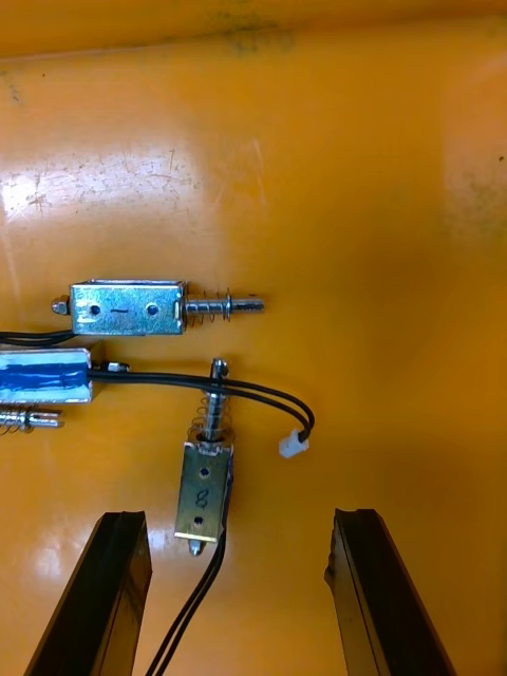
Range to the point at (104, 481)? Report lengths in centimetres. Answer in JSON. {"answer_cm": 13.5}
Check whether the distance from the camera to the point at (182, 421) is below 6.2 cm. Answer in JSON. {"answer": false}
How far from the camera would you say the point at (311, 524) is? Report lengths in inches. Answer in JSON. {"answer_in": 5.5}
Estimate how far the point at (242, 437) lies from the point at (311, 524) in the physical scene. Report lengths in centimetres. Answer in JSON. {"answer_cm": 3.9}
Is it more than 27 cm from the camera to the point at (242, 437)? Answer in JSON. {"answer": false}
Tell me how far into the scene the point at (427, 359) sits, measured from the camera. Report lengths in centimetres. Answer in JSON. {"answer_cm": 12.8}
